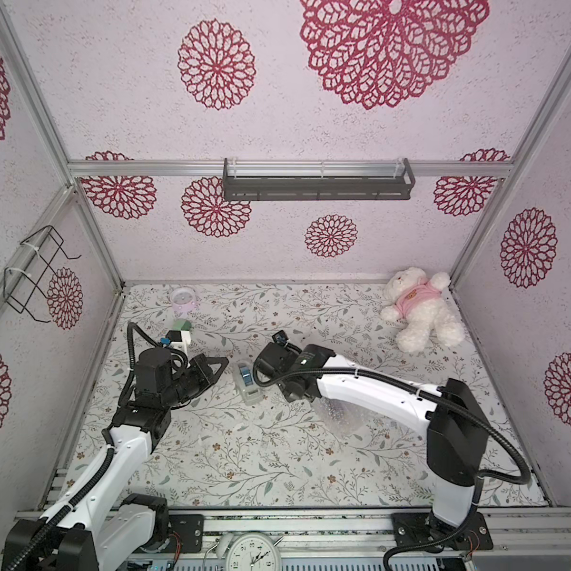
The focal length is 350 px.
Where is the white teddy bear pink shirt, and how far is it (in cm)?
(416, 300), 107.0 cm
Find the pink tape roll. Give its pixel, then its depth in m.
(185, 302), 1.151 m
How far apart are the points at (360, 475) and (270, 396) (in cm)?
29.4
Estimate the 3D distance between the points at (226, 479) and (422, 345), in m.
0.633
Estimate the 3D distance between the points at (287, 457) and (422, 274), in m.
0.697
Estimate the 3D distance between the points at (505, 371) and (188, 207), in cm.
105.0
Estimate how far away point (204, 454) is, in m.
0.866
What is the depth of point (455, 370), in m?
1.014
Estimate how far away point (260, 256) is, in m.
1.203
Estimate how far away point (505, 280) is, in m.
1.019
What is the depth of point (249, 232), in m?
1.129
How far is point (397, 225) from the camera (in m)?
1.112
